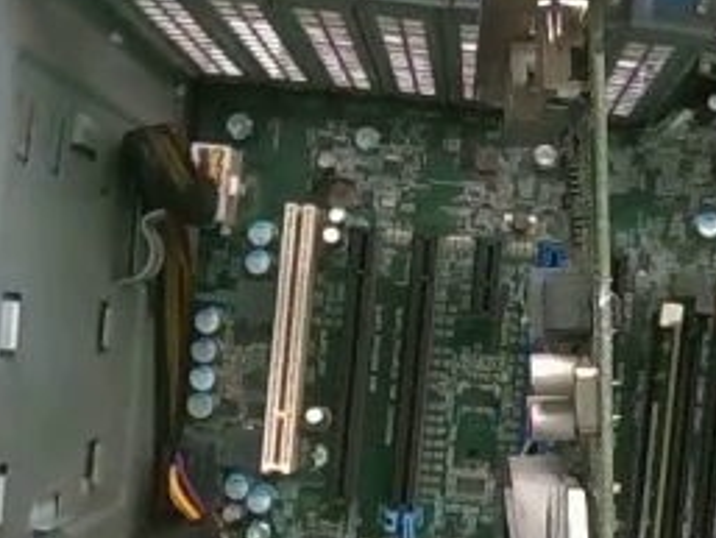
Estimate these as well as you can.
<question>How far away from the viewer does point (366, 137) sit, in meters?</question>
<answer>0.367</answer>
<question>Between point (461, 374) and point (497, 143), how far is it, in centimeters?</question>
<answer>7.7</answer>
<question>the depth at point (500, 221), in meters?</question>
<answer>0.360</answer>
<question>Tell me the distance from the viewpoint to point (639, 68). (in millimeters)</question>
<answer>290</answer>
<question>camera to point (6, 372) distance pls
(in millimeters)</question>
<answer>254</answer>
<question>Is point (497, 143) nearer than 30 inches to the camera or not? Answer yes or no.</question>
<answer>Yes.</answer>
